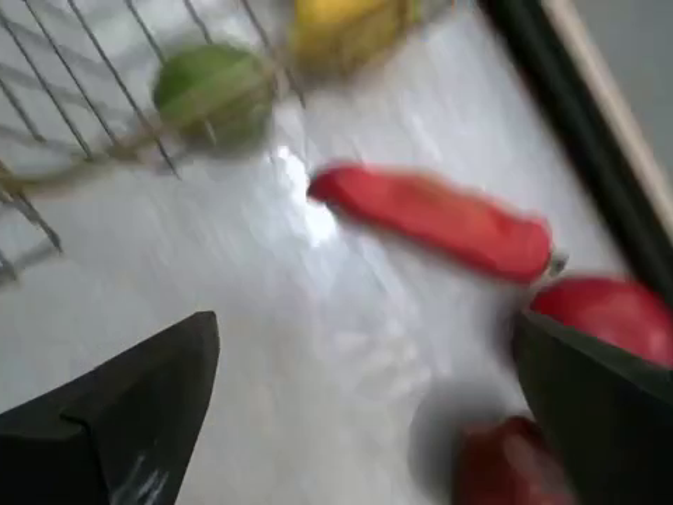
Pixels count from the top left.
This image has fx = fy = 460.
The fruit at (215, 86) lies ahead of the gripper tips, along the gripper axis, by 0.126 m.
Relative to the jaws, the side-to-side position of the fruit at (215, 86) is 0.059 m left.
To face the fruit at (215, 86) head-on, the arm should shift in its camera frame up.
